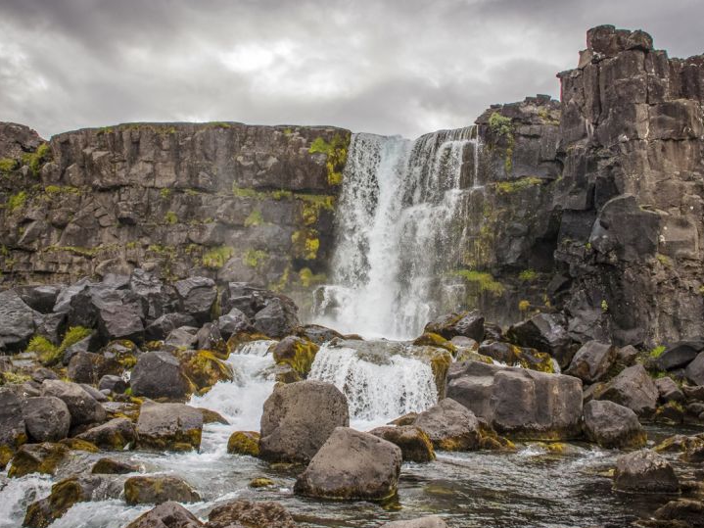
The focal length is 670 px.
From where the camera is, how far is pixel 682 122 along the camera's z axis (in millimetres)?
29422

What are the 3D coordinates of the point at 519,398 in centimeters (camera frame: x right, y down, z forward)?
(437, 350, 1750)

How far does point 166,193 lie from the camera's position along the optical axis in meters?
45.2

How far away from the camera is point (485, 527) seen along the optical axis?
31.7ft

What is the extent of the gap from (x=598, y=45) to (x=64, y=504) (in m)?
30.5

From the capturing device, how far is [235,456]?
1403 cm

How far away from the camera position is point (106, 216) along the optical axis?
1804 inches

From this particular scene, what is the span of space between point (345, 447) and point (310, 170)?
111ft

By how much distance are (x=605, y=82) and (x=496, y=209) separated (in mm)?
8982

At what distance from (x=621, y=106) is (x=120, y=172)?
3198 centimetres

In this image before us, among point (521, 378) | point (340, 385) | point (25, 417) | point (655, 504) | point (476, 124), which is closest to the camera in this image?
point (655, 504)

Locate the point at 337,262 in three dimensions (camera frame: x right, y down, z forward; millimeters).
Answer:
(-927, -127, 42574)

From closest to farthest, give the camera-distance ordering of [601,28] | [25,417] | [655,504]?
[655,504] → [25,417] → [601,28]

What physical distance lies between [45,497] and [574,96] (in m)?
30.0

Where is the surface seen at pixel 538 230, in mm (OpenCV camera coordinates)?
(9988, -1789, 35924)

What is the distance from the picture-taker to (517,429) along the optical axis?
1737 centimetres

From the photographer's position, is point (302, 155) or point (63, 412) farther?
point (302, 155)

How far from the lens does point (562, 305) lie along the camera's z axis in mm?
32639

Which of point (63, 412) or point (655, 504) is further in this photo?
point (63, 412)

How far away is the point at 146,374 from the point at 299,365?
17.6 feet

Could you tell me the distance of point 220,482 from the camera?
465 inches

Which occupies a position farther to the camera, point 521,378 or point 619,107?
point 619,107

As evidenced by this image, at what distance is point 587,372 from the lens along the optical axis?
23719 millimetres
